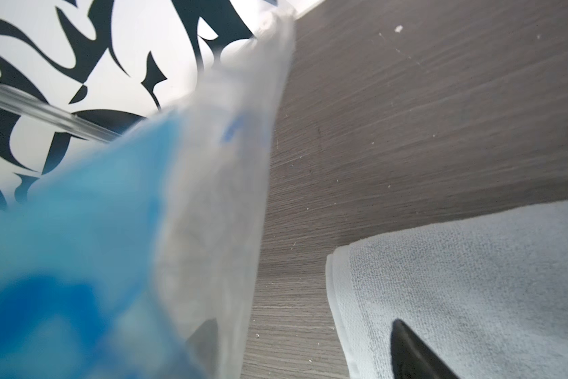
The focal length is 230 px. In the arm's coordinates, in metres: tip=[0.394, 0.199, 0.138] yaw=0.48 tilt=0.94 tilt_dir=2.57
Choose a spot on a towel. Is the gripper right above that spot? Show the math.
Towel: at (515, 289)
Going straight down, the gripper lands at: (370, 311)
Offset right in the image ≈ 0.080 m
Offset up in the image ≈ 0.016 m
Image right, in the arm's axes = (cos(yaw), sin(yaw)) = (cos(0.48), sin(0.48)) = (0.887, 0.462)
Image up, in the arm's axes = (-sin(yaw), cos(yaw)) = (-0.462, 0.887)
Move = offset right × image right + offset up × image up = 0.080 × (0.887, 0.462) + 0.016 × (-0.462, 0.887) = (0.064, 0.051) m
Target = tip + move = (0.394, 0.199) + (0.064, 0.051) = (0.458, 0.250) m
Length of the move = √(0.064² + 0.051²) = 0.082 m
Lined up (within 0.02 m)? 0.082 ≥ 0.02, so no
